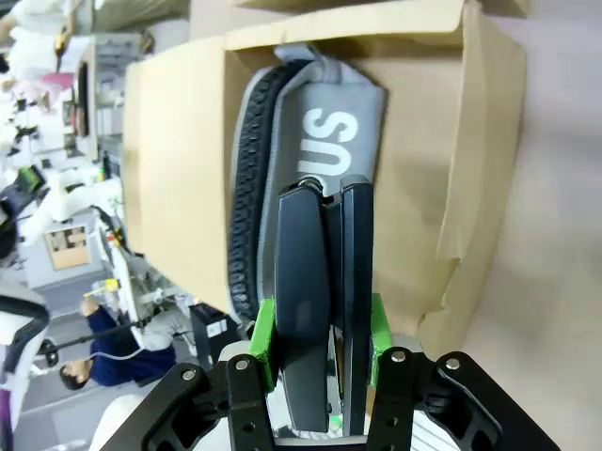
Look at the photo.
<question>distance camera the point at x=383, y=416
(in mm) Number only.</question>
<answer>81</answer>
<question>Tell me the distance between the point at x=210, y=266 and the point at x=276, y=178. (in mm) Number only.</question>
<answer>133</answer>
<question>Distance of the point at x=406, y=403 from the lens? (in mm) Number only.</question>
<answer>85</answer>
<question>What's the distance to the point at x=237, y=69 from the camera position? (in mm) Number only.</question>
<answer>238</answer>
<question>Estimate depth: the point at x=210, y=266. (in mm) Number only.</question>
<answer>305</answer>
